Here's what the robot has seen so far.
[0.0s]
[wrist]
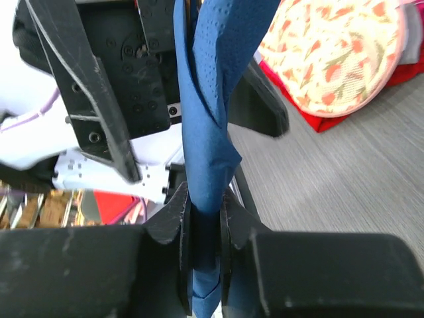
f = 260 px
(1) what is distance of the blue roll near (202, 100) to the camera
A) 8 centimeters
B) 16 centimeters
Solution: A)
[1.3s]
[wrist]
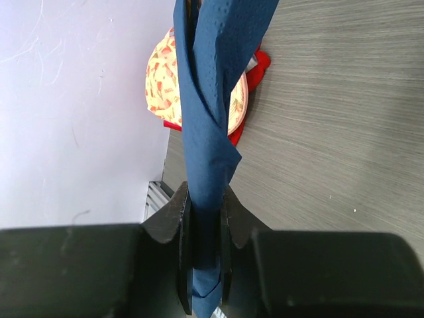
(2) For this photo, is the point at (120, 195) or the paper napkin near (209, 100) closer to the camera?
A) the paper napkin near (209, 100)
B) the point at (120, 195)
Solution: A)
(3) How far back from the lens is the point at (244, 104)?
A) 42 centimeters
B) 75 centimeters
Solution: A)
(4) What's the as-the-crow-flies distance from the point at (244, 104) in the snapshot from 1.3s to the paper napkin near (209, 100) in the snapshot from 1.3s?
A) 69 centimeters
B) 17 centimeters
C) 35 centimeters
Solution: C)
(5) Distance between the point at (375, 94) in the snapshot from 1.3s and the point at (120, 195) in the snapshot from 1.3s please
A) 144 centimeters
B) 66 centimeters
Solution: B)
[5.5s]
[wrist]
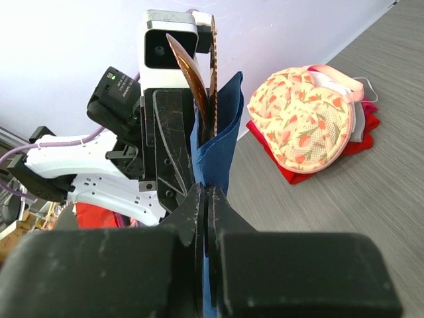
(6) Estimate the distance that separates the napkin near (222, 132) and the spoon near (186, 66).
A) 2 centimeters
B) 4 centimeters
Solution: B)
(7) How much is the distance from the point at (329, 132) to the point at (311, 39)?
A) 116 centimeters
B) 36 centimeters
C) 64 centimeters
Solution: B)
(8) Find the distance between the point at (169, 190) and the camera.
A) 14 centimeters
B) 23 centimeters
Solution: B)
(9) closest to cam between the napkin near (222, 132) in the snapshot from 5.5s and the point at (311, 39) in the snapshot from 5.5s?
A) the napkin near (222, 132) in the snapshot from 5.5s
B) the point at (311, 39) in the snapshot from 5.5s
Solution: A)
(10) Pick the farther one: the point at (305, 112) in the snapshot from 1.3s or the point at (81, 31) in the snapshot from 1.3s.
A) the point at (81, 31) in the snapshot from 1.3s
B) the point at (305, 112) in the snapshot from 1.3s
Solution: A)
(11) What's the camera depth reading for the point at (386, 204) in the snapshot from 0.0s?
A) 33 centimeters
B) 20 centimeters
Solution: A)
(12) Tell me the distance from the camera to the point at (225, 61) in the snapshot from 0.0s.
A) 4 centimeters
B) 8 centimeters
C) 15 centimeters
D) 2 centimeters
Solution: B)
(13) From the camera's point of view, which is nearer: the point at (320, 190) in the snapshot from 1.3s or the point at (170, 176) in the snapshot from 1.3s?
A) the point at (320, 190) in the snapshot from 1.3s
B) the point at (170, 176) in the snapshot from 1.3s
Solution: A)
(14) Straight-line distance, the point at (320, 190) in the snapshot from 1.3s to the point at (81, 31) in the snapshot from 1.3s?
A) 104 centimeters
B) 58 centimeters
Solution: B)
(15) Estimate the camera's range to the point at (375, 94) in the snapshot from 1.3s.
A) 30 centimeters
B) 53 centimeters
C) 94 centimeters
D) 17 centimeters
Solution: A)
